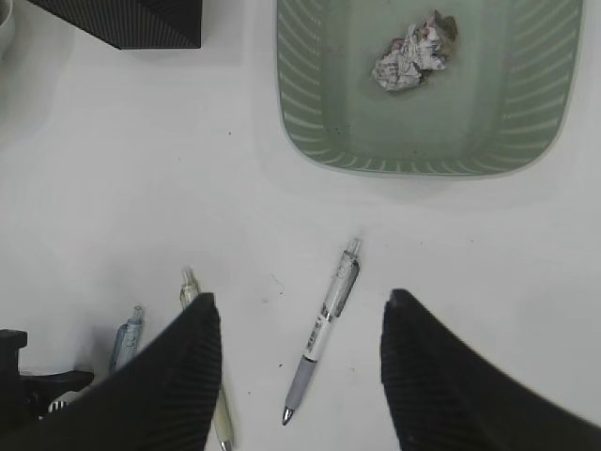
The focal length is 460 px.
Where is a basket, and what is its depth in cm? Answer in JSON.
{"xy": [486, 115], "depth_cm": 31.4}
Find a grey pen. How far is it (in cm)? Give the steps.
Pixel: (128, 334)
Edges: (115, 336), (138, 342)
Size in the image = sqrt((138 - 115)^2 + (342 - 336)^2) = 24 px
True size: about 1.8 cm
Depth = focal length * true size / size in the image = 460 * 1.8 / 24 = 34.5 cm
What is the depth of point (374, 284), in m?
0.340
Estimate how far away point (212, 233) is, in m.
0.362
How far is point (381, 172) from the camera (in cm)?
24.5
